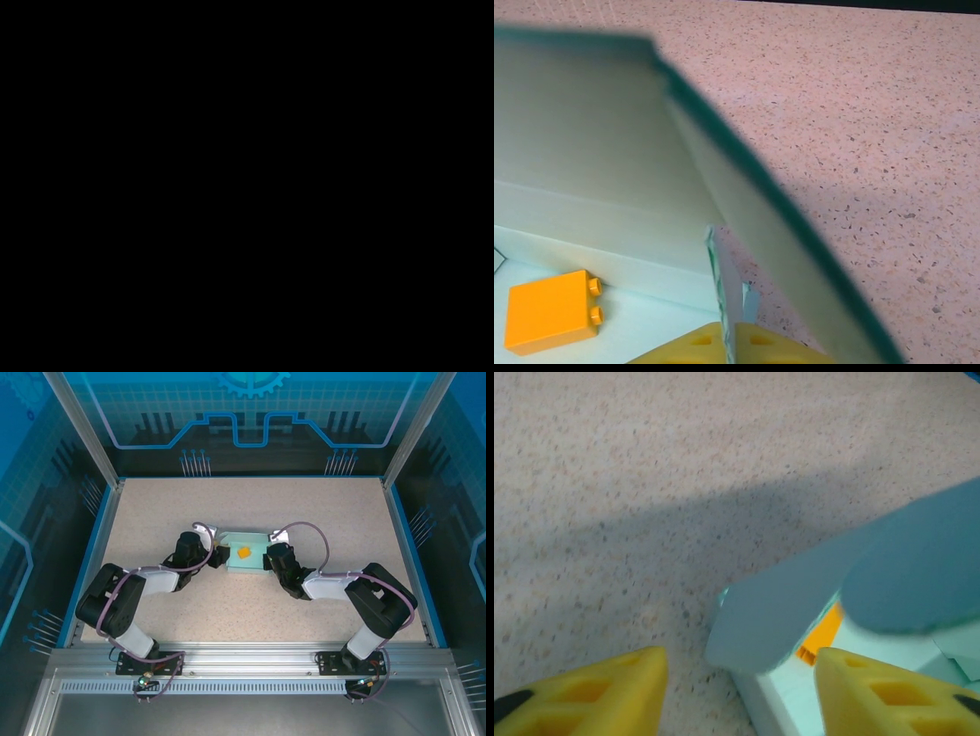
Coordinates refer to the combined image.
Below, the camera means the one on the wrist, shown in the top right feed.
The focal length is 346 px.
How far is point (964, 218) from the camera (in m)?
0.214
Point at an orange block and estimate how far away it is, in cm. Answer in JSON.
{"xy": [551, 310], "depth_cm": 16.8}
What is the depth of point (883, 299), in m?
0.185
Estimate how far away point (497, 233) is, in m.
0.168
